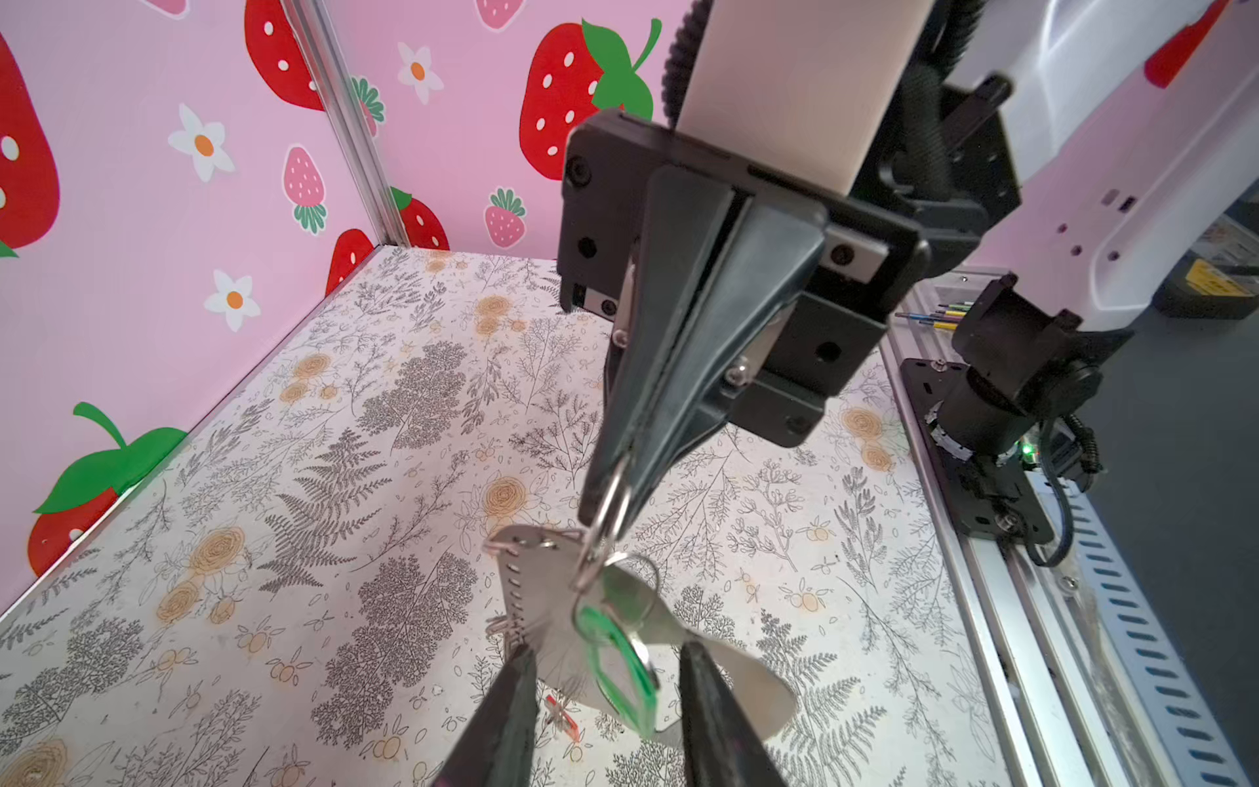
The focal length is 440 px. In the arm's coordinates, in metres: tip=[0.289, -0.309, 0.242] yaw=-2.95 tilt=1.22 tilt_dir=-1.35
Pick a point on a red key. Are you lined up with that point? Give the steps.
Red key: at (564, 717)
Spot straight below the gripper: below the image
Error right in the image ≈ -0.045 m
Error up in the image ≈ 0.036 m
Image right, in the arm's axes = (cos(yaw), sin(yaw)) = (cos(-2.95), sin(-2.95)) = (-0.982, -0.190)
Image up, in the arm's axes = (-sin(yaw), cos(yaw)) = (0.190, -0.982)
Move = error right * image right + error up * image up = -0.045 * (-0.982, -0.190) + 0.036 * (0.190, -0.982) = (0.051, -0.027) m
Goal = tip + move = (0.289, -0.309) + (0.051, -0.027) = (0.340, -0.336) m
Distance to move = sqrt(0.051^2 + (-0.027)^2) = 0.058 m
Lined up (within 0.02 m)? 0.058 >= 0.02, so no
